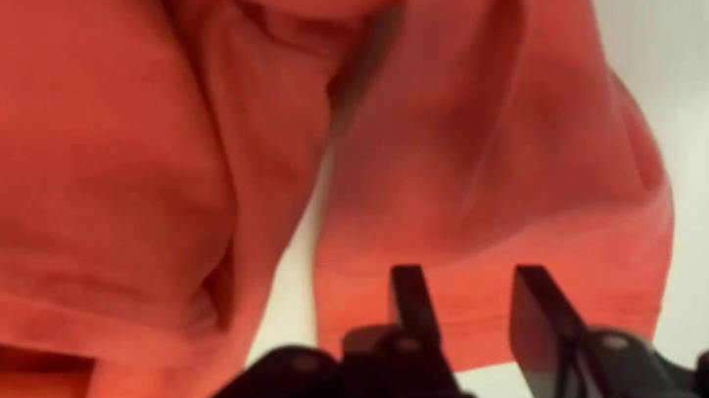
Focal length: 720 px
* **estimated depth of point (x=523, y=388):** 25 cm
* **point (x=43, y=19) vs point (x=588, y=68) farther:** point (x=588, y=68)
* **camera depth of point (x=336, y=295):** 21 cm
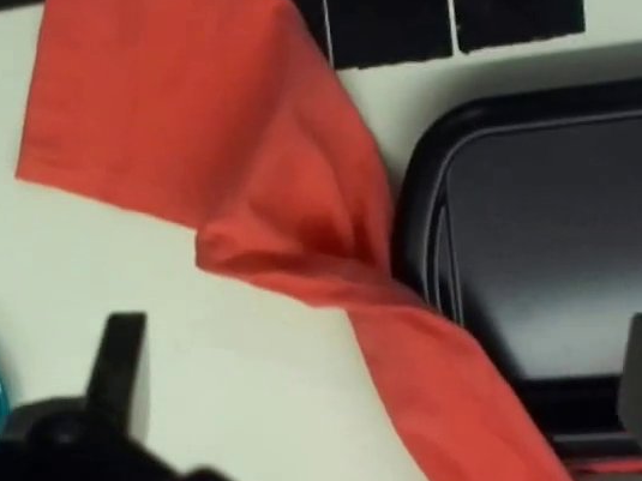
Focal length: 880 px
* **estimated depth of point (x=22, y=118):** 40 cm
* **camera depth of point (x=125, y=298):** 42 cm
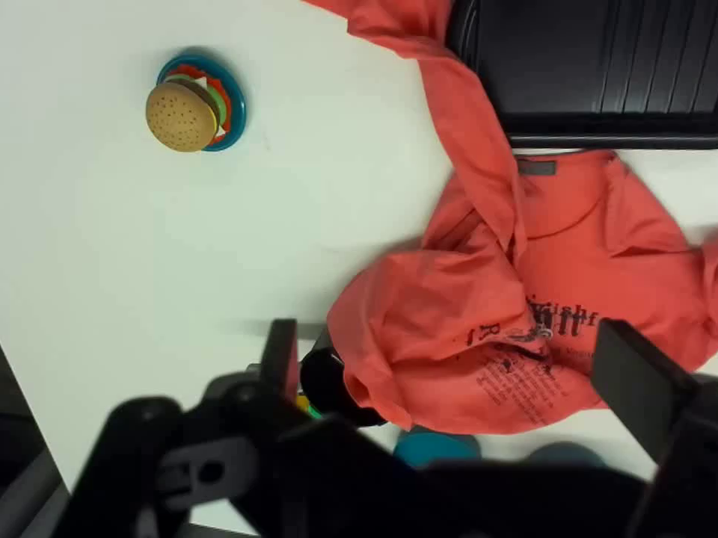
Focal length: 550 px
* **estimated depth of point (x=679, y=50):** 45 cm
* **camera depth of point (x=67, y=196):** 66 cm
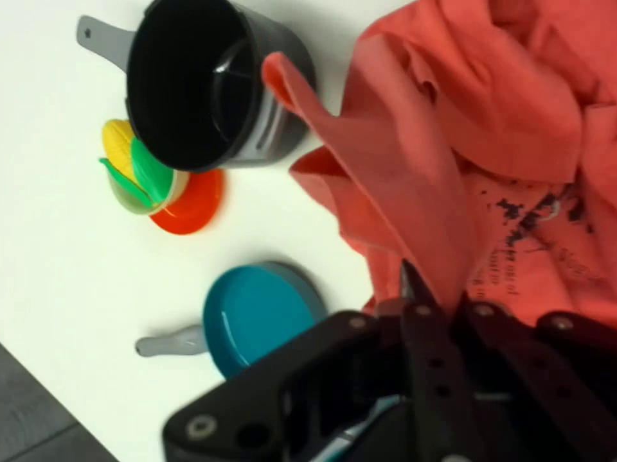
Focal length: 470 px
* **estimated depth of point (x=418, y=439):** 7 cm
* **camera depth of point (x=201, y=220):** 42 cm
